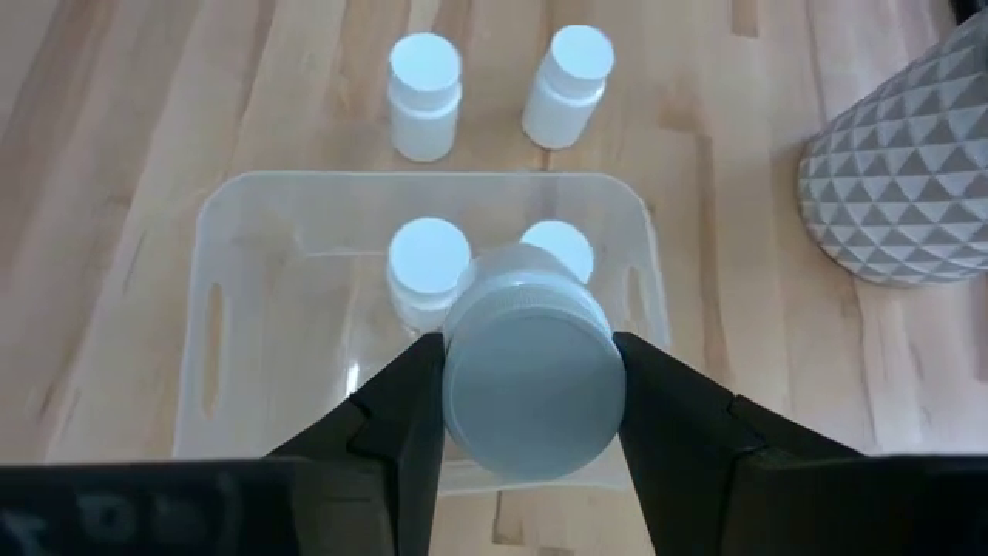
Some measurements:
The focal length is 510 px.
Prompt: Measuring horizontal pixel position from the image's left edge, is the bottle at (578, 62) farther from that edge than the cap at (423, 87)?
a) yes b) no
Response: a

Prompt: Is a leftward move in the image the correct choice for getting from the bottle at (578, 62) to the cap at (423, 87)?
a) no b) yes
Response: b

